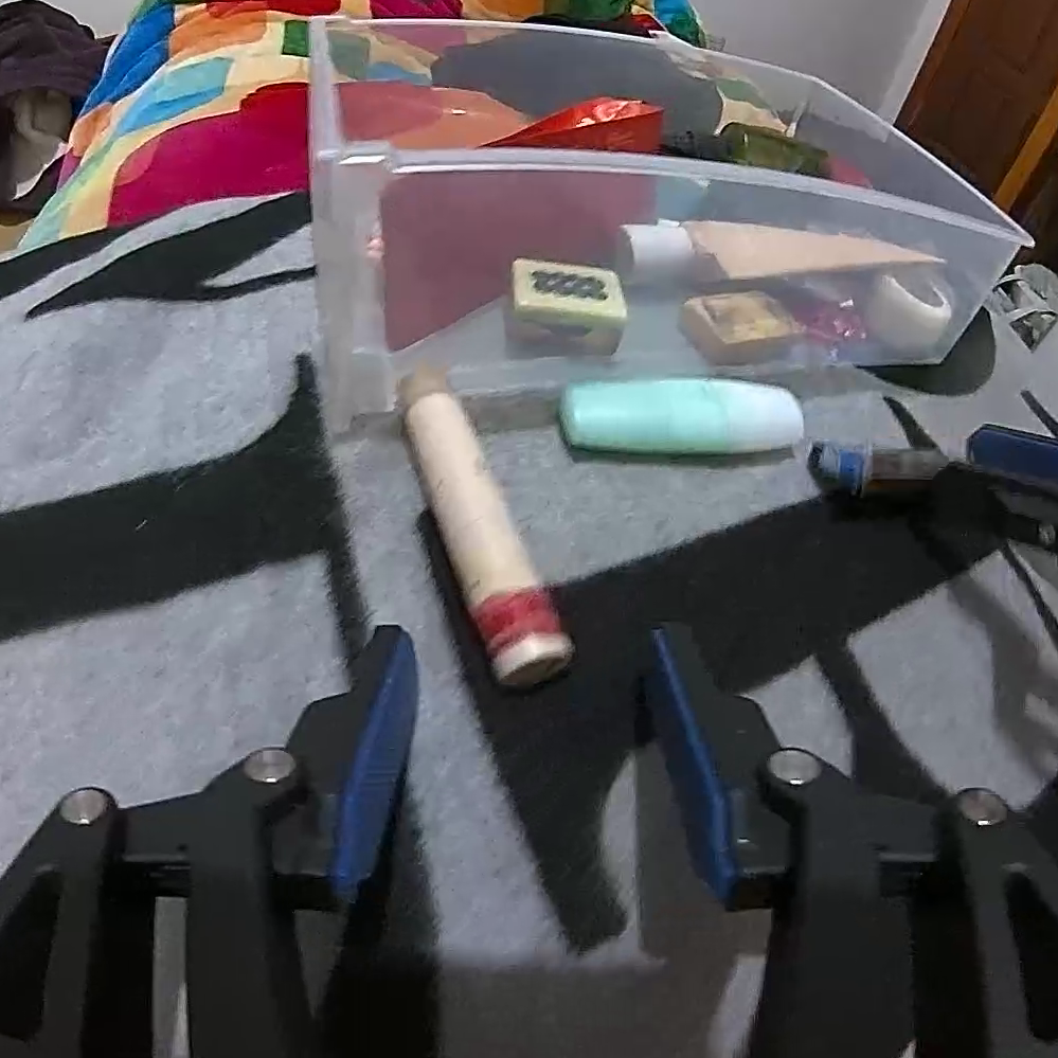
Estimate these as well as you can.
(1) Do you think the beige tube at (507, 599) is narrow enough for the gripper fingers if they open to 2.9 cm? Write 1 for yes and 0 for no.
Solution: 1
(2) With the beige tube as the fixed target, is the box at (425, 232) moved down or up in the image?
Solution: down
